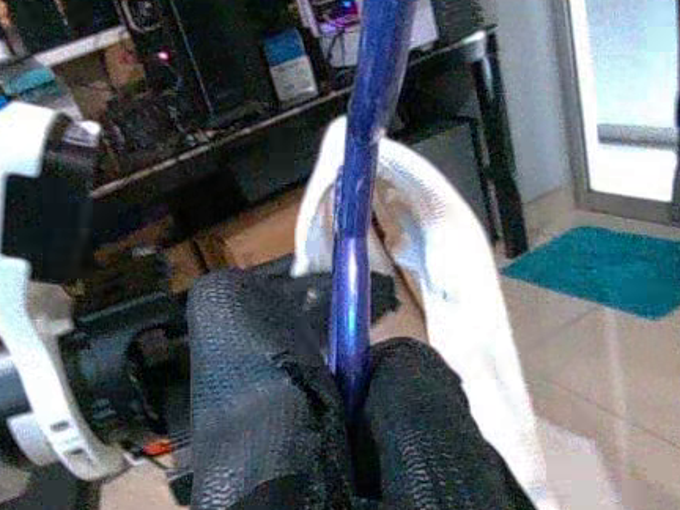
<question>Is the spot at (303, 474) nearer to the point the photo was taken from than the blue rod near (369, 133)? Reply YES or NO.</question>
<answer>YES</answer>
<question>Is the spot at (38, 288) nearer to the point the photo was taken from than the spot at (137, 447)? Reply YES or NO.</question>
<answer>YES</answer>
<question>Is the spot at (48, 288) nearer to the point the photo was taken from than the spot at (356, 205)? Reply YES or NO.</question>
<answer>NO</answer>
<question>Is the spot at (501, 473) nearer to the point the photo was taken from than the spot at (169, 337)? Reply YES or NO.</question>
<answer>YES</answer>
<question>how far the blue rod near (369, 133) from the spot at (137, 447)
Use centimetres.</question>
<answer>Measured point to point, the blue rod near (369, 133) and the spot at (137, 447) are 16.9 cm apart.</answer>
